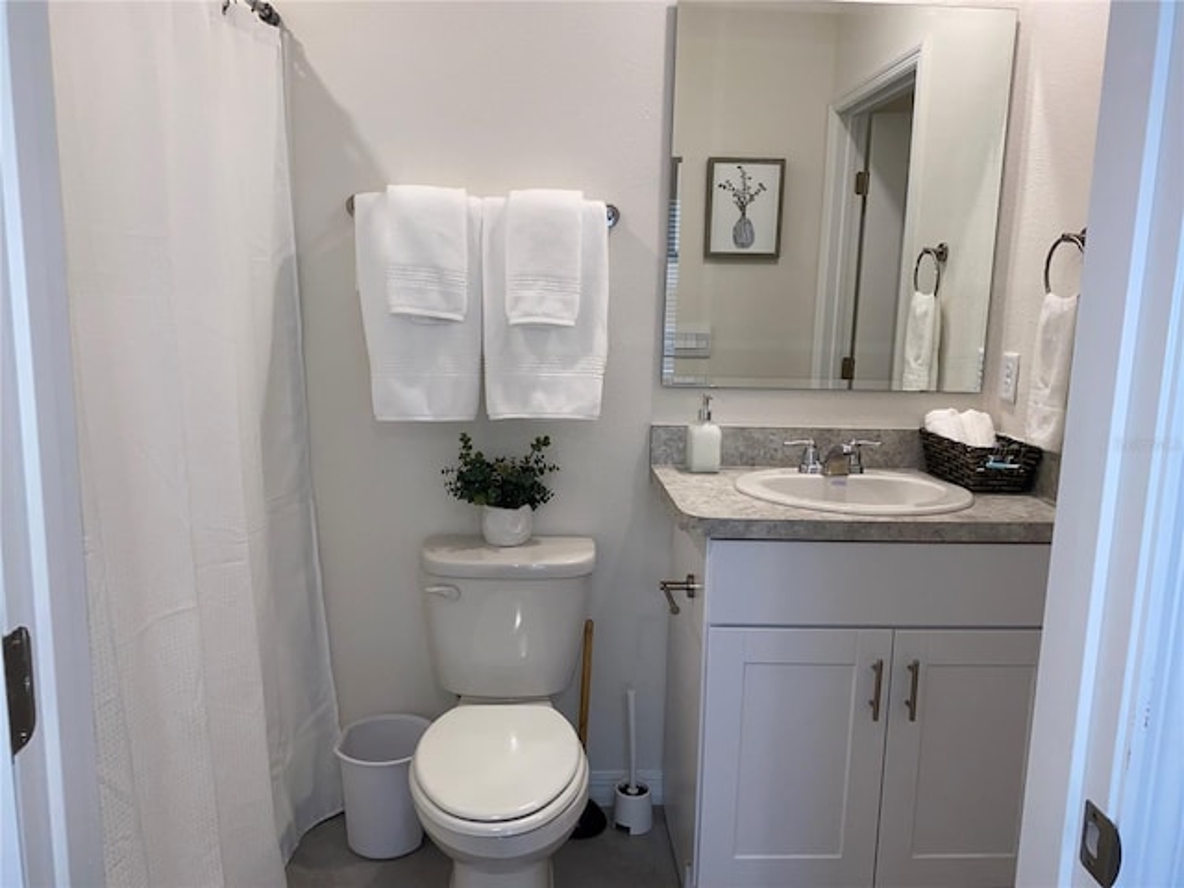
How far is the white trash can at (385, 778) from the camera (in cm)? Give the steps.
Edge pixels: (386, 713), (378, 860)
Actual size ≈ 35.1 cm
Size in pixels = sqrt((386 - 378)^2 + (860 - 713)^2) = 147 px
Focal length ≈ 900 px
Distance from the camera = focal length * actual size / size in pixels = 900 * 35.1 / 147 = 214.9 cm
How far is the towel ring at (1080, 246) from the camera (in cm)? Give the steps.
Edge pixels: (1085, 230), (1043, 283)
Actual size ≈ 14.3 cm
Size in pixels = sqrt((1085 - 1043)^2 + (283 - 230)^2) = 68 px
Distance from the camera = focal length * actual size / size in pixels = 900 * 14.3 / 68 = 189.3 cm
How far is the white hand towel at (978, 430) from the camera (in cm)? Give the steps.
Edge pixels: (977, 410), (977, 447)
Actual size ≈ 8.7 cm
Size in pixels = 447 - 410 = 37 px
Distance from the camera = focal length * actual size / size in pixels = 900 * 8.7 / 37 = 211.6 cm
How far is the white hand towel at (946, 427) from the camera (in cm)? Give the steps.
Edge pixels: (922, 425), (962, 425)
Actual size ≈ 9.5 cm
Size in pixels = 962 - 922 = 40 px
Distance from the camera = focal length * actual size / size in pixels = 900 * 9.5 / 40 = 213.8 cm
